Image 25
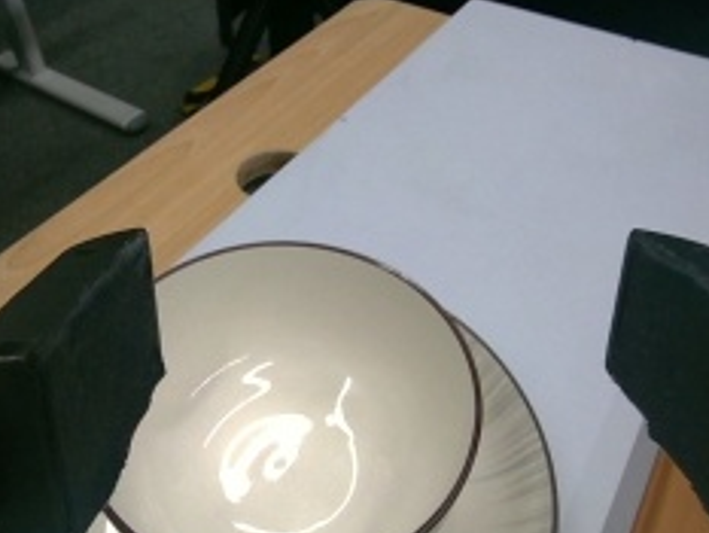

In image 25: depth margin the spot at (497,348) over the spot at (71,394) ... 0.21 m
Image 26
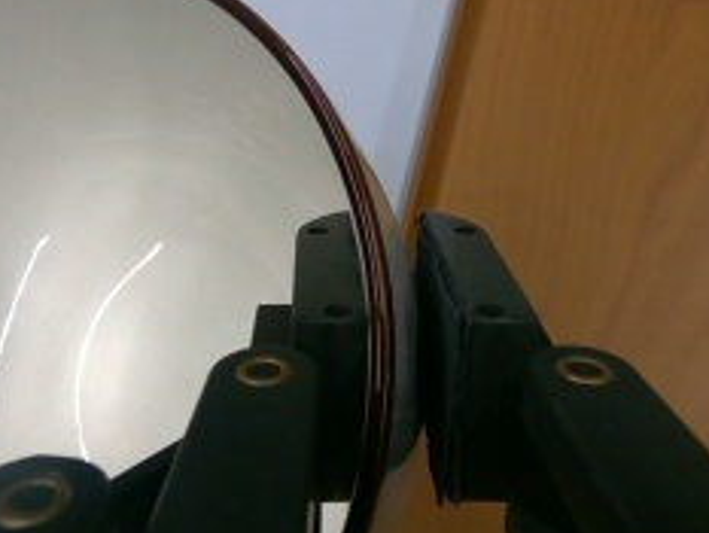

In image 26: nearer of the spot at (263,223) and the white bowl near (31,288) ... The spot at (263,223)
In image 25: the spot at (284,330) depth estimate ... 0.24 m
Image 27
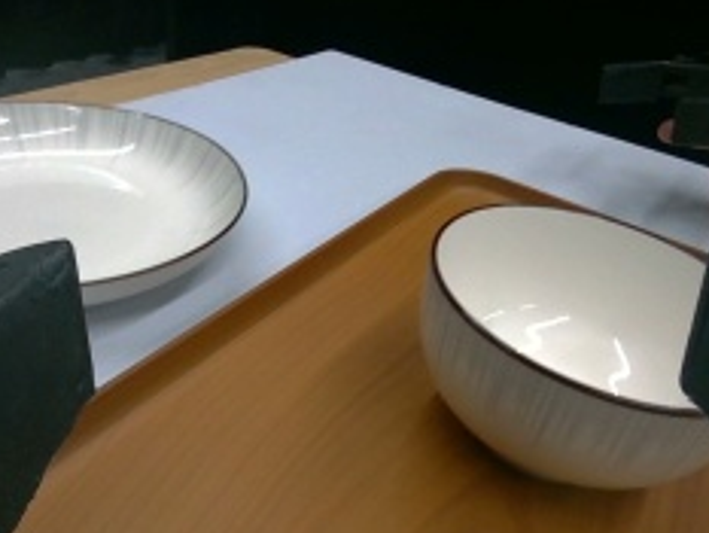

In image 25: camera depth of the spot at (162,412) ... 0.25 m
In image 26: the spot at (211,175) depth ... 0.13 m
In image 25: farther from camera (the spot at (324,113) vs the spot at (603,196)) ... The spot at (324,113)
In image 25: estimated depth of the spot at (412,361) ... 0.22 m
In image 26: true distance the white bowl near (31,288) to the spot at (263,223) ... 0.06 m
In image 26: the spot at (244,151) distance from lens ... 0.12 m
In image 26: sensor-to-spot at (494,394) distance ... 0.08 m
